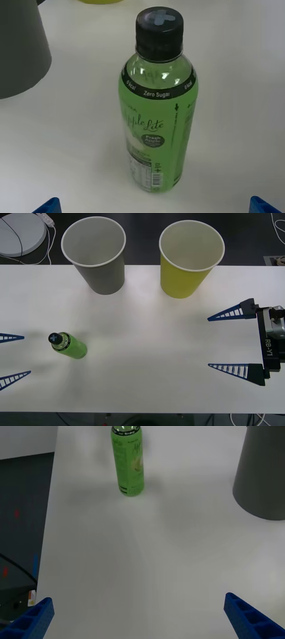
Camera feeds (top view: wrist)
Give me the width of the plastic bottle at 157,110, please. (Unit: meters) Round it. Best guess: 0.06 metres.
